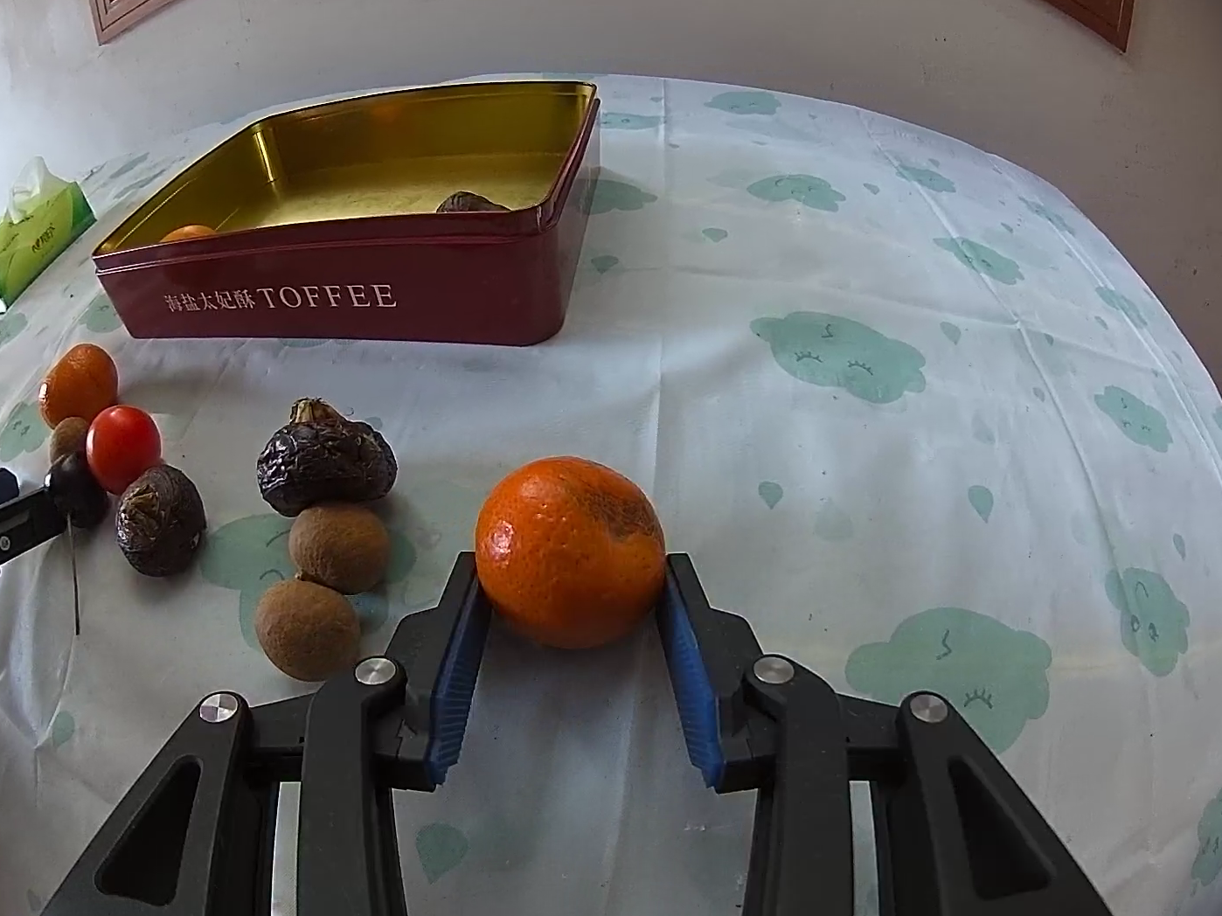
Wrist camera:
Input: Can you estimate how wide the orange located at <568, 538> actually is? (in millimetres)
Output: 38 mm.
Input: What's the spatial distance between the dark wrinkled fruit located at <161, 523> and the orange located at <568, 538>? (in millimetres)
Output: 120 mm.
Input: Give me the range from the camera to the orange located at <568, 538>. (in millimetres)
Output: 98 mm.
